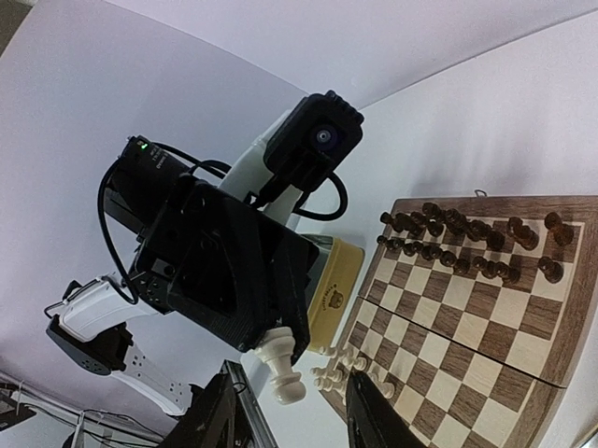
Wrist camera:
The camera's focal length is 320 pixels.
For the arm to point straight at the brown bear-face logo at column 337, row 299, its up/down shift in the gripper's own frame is 8.8 inches down.
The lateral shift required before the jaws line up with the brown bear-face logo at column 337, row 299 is 2.9 inches to the right.
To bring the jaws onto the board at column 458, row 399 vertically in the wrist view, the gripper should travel 5.5 inches down.
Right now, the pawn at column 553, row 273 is 8.2 inches from the gripper tips.
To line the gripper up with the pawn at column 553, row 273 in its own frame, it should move 7.5 inches to the right and 0.9 inches down.
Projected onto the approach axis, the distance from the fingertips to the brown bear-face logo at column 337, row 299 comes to 12.3 inches.
